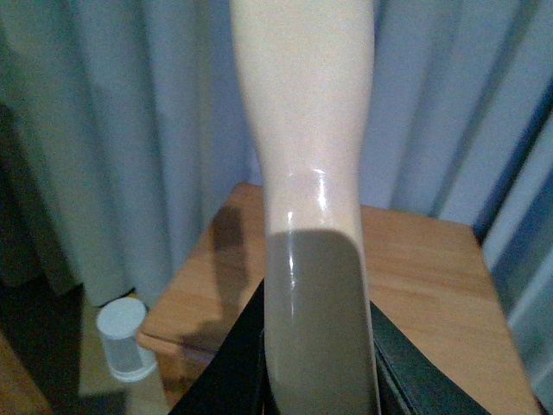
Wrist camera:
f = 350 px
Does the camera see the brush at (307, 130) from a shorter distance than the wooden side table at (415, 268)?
Yep.
